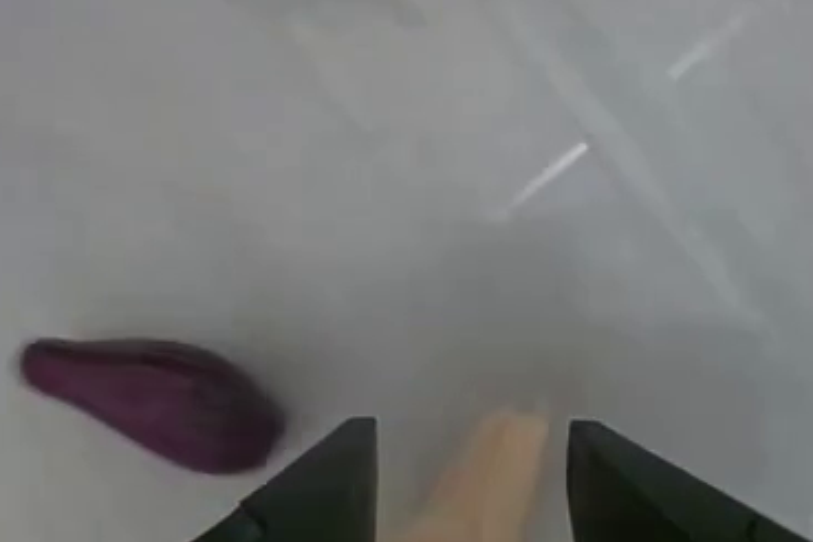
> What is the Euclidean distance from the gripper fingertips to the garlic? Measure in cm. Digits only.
5.3
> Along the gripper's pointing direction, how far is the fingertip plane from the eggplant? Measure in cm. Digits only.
3.2
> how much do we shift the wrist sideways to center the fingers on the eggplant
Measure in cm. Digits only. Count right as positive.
-6.1
